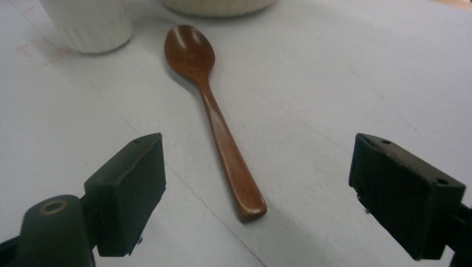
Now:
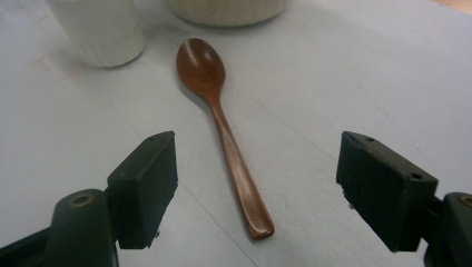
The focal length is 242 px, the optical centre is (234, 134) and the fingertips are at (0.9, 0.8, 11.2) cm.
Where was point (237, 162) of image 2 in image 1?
[226, 144]
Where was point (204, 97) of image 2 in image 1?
[193, 80]
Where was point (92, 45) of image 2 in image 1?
[77, 27]
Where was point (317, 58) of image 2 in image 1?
[309, 45]
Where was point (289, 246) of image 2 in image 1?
[284, 226]
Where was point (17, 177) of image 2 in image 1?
out of view
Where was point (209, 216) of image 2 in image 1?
[196, 197]
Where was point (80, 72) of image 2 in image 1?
[64, 59]
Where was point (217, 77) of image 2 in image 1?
[206, 61]
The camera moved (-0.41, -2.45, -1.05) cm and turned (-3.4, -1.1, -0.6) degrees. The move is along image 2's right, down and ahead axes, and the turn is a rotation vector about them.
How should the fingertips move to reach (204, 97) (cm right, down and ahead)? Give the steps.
Same point in image 1: (193, 80)
Lens distortion: small
Corrected for the turn = (193, 80) rotated by (3.4, 1.1, 0.6) degrees = (198, 64)
Shift in y = 64 - 97 = -33 px
Pixels from centre = 64 - 134 = -70 px
Depth = (focal length * move down - pixels from centre * move ahead) / shift = (242 * (-2.45) - (-70) * (-1.05)) / (-33) = (-592.9 - 73.5) / (-33) = -666.4 / (-33) = 20.2 cm
Right of the camera = (x - centre x) * depth / focal length = (204 - 234) * 20.2 / 242 = -2.5 cm
Down from the camera = (y - centre y) * depth / focal length = (97 - 134) * 20.2 / 242 = -3.1 cm
From the fingertips = (right, down, depth) - fingertips = (-2.5, -3.1, 20.2) - (0.9, 0.8, 11.2) = (-3.4, -3.9, 9.0) cm
Between the fingers? no
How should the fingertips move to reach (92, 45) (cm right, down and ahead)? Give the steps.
Same point in image 1: (77, 27)
Lens distortion: small
Corrected for the turn = (77, 27) rotated by (3.4, 1.1, 0.6) degrees = (80, 9)
Shift in y = 9 - 45 = -36 px
Pixels from centre = 9 - 134 = -125 px
Depth = (focal length * move down - pixels from centre * move ahead) / shift = (242 * (-2.45) - (-125) * (-1.05)) / (-36) = (-592.9 - 131.25) / (-36) = -724.15 / (-36) = 20.1 cm
Right of the camera: about -11.9 cm
Down from the camera: about -7.5 cm
From the fingertips = (right, down, depth) - fingertips = (-11.9, -7.5, 20.1) - (0.9, 0.8, 11.2) = (-12.8, -8.3, 8.9) cm
Between the fingers? no
